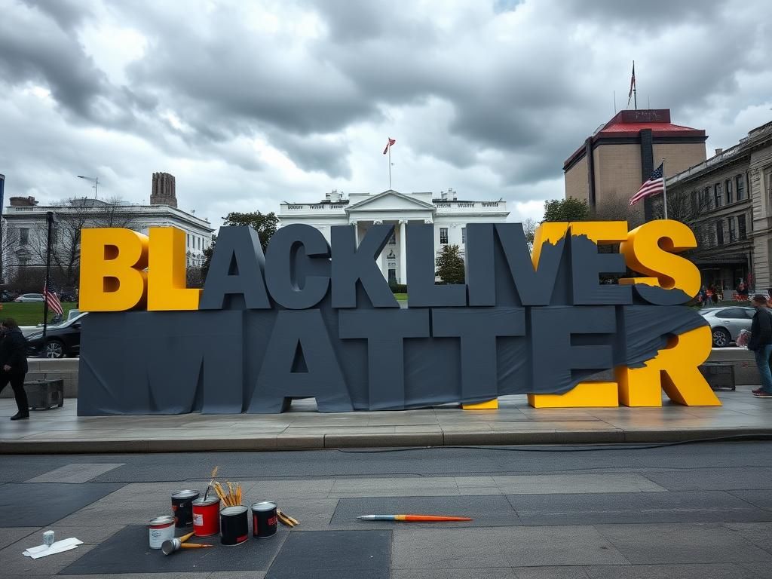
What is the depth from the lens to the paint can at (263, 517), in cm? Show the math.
Edges: (264, 501), (264, 538)
True size across the line of sight ~ 30.5 cm
Size in pixels = 538 - 501 = 37 px
Focal length ~ 560 px
Distance = focal length * true size / size in pixels = 560 * 30.5 / 37 = 461.6 cm
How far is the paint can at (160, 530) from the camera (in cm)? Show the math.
Edges: (160, 515), (160, 548)
True size across the line of sight ~ 25.9 cm
Size in pixels = 548 - 515 = 33 px
Distance = focal length * true size / size in pixels = 560 * 25.9 / 33 = 439.5 cm
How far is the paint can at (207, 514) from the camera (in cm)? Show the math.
Edges: (207, 497), (207, 537)
True size across the line of sight ~ 32.8 cm
Size in pixels = 537 - 497 = 40 px
Distance = focal length * true size / size in pixels = 560 * 32.8 / 40 = 459.2 cm
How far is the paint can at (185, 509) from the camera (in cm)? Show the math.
Edges: (185, 489), (185, 528)
True size across the line of sight ~ 34.4 cm
Size in pixels = 528 - 489 = 39 px
Distance = focal length * true size / size in pixels = 560 * 34.4 / 39 = 493.9 cm
